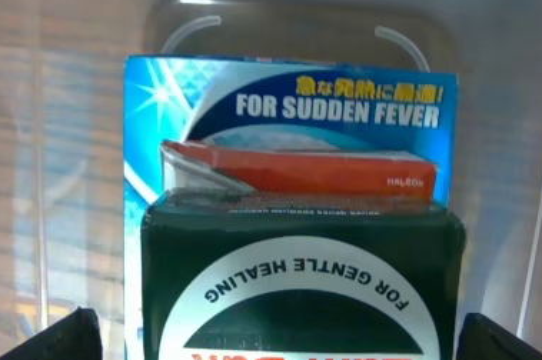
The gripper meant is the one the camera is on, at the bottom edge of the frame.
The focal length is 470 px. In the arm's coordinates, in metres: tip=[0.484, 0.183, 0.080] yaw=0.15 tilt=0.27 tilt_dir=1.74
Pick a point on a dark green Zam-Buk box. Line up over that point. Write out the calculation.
Dark green Zam-Buk box: at (301, 283)
Spot straight below the gripper: (278, 349)
Error right in the image ~ 0.004 m
Error up in the image ~ 0.016 m
Image right, in the arm's axes = (cos(yaw), sin(yaw)) = (cos(0.15), sin(0.15)) = (0.989, 0.149)
Image up, in the arm's axes = (-sin(yaw), cos(yaw)) = (-0.149, 0.989)
Move = error right * image right + error up * image up = 0.004 * (0.989, 0.149) + 0.016 * (-0.149, 0.989) = (0.002, 0.016) m
Target = tip + move = (0.484, 0.183) + (0.002, 0.016) = (0.486, 0.199) m
Length of the move = sqrt(0.002**2 + 0.016**2) = 0.016 m
Already lined up (within 0.02 m)? 0.016 < 0.02, so yes
